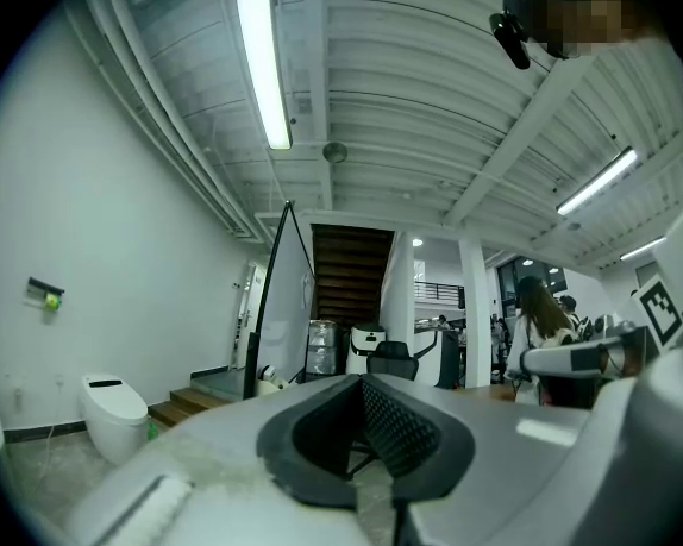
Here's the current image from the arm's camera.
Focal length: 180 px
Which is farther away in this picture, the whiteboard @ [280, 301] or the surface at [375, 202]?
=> surface at [375, 202]
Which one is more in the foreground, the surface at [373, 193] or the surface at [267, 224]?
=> surface at [373, 193]
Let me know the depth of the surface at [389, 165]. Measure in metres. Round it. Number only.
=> 1.7
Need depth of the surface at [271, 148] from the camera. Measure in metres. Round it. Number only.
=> 1.3
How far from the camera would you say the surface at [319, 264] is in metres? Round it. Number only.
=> 3.1
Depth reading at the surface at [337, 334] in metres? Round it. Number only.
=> 2.7
